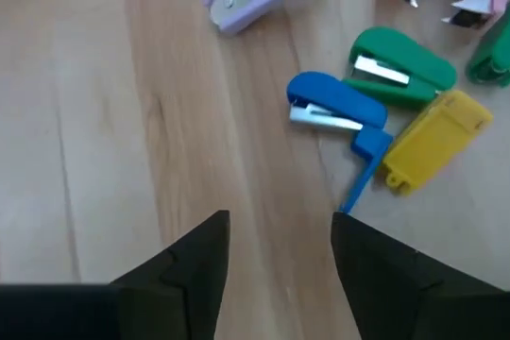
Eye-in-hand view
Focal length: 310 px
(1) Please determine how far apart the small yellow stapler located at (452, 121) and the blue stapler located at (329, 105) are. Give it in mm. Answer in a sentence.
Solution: The straight-line distance between the small yellow stapler located at (452, 121) and the blue stapler located at (329, 105) is 42 mm.
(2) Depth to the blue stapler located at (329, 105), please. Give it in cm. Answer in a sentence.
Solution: The distance between the lens and the blue stapler located at (329, 105) is 11.6 cm.
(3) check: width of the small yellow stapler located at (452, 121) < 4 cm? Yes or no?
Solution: yes
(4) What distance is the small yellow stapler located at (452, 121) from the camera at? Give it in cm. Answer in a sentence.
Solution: Relative to the camera, the small yellow stapler located at (452, 121) sits at a depth of 10.3 cm.
